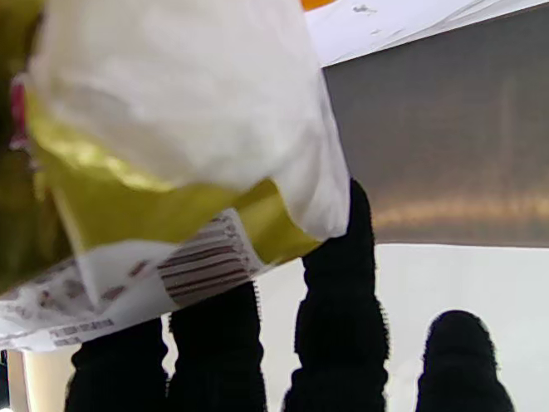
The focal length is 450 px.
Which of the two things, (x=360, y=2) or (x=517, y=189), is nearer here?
(x=360, y=2)

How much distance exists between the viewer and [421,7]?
34.2 cm

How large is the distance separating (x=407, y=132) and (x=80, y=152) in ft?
1.327

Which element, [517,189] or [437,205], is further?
[437,205]

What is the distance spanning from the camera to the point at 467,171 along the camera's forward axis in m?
0.410

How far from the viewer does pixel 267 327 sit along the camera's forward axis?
533 millimetres

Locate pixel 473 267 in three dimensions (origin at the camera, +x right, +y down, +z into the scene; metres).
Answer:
(0.170, 0.053, 0.414)

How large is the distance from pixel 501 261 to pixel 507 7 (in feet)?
0.648

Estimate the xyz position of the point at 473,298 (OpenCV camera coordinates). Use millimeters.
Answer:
(170, 81, 415)

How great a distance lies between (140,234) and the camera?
0.235ft

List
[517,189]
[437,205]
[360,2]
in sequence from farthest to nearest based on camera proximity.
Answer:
[437,205] > [517,189] > [360,2]

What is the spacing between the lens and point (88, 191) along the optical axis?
67mm

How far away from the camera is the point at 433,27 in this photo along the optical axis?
393 mm

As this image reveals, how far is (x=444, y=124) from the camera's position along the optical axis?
419mm

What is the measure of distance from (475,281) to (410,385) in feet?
0.388

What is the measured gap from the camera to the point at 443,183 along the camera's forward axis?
1.381ft

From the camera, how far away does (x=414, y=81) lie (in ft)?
1.418

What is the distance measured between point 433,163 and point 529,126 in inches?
2.96

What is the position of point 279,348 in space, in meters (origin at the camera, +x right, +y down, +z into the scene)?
(0.004, 0.166, 0.524)

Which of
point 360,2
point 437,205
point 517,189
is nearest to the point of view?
point 360,2

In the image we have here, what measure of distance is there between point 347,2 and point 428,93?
149 millimetres

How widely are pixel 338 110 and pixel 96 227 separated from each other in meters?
0.431
